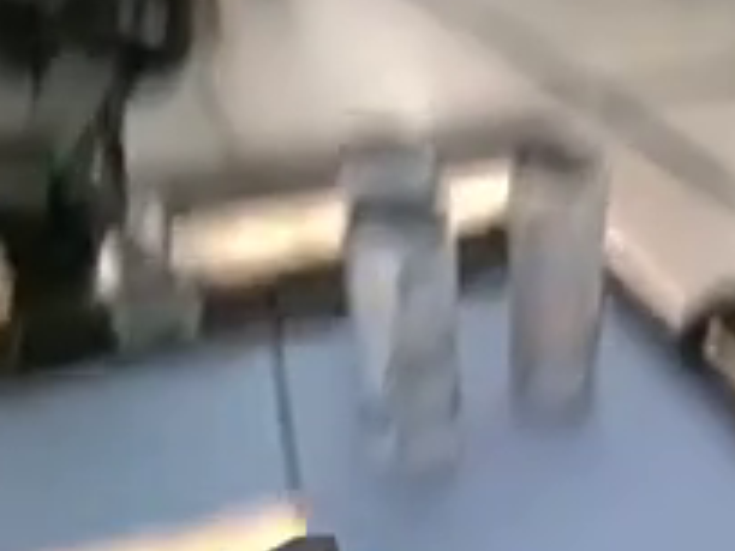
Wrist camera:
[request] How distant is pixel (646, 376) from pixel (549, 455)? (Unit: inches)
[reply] 4.2
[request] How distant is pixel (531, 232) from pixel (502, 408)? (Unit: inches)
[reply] 4.6
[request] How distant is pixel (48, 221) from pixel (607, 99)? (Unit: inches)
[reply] 111.9
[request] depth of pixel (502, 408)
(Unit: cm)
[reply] 72.2
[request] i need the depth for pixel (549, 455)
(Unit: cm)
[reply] 67.8
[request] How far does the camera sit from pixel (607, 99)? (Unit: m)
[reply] 3.415
